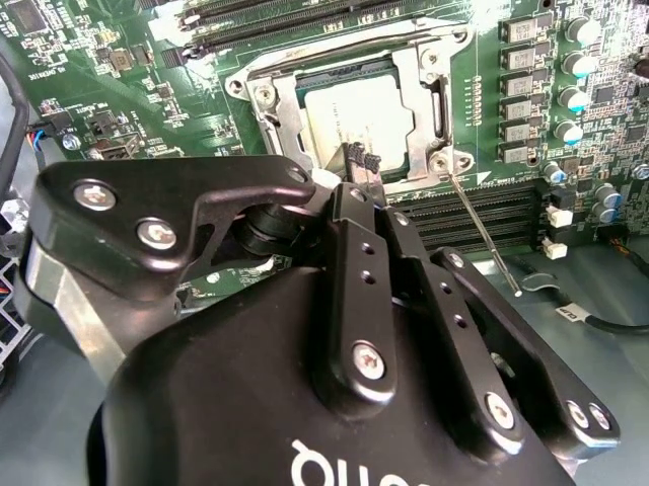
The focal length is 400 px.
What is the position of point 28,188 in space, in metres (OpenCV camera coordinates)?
(-0.168, -0.030, 0.228)

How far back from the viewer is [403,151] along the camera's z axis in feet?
0.60

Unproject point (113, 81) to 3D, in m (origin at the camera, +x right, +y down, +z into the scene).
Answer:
(-0.093, -0.071, 0.176)

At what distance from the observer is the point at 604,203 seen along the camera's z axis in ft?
0.64

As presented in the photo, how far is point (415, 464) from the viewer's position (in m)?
0.06

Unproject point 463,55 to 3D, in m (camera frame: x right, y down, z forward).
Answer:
(0.058, -0.077, 0.164)

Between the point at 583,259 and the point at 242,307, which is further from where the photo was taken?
the point at 583,259

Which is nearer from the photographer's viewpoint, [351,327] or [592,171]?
[351,327]

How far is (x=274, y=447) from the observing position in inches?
2.19

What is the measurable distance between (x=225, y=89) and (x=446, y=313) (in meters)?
0.14

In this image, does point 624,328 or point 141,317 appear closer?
point 141,317

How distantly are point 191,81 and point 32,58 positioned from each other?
68 millimetres

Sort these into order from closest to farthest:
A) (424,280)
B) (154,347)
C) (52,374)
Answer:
(154,347) → (424,280) → (52,374)

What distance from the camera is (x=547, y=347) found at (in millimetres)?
105

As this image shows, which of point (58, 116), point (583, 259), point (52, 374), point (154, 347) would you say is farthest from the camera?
point (52, 374)

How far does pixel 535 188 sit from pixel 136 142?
0.19m

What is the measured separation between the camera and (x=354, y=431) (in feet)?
0.21

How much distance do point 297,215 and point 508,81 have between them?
4.40 inches

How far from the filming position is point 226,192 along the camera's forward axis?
9.6cm

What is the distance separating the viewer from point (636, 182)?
0.644 feet

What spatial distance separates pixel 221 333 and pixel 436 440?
1.64 inches

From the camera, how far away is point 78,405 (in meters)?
0.21

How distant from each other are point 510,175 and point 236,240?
0.478 ft
